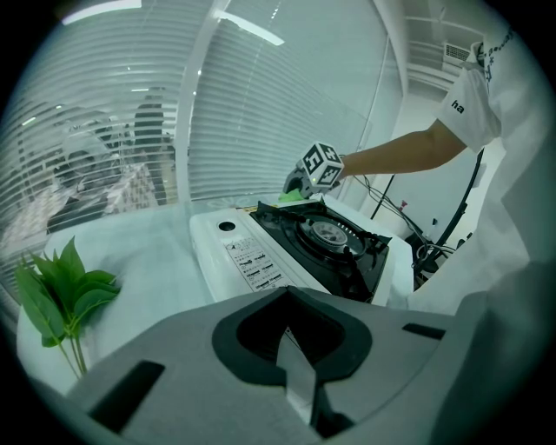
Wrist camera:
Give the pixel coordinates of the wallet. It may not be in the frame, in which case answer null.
null

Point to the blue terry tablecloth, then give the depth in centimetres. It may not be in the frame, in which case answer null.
null

